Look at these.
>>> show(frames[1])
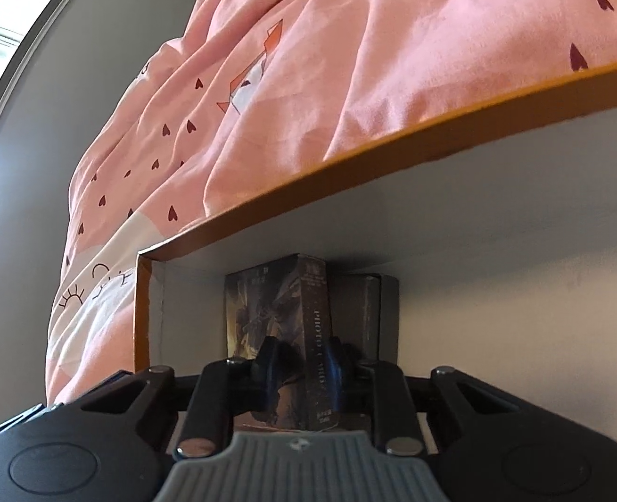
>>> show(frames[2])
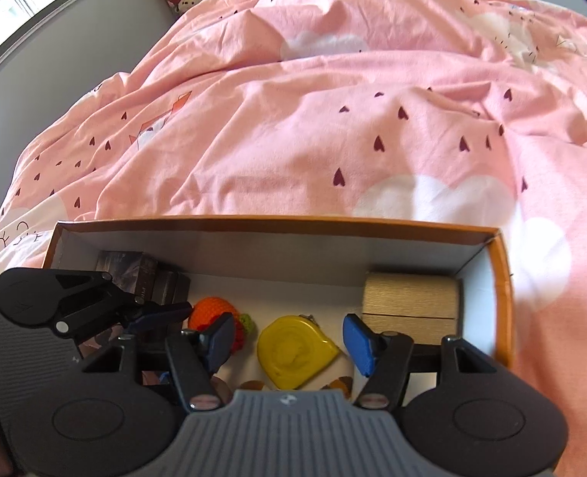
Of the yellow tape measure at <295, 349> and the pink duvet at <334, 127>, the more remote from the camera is the pink duvet.
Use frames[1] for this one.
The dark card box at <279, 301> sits 17.2 cm from the camera.
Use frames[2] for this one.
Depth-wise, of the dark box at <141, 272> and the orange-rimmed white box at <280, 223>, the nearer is the orange-rimmed white box.
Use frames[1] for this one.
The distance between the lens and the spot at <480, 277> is 16.4 cm.
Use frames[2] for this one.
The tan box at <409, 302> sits 15.4 cm from the camera.
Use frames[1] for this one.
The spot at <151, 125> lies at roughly 38.0 cm from the camera.
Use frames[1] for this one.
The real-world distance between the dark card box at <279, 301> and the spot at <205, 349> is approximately 5.2 cm.
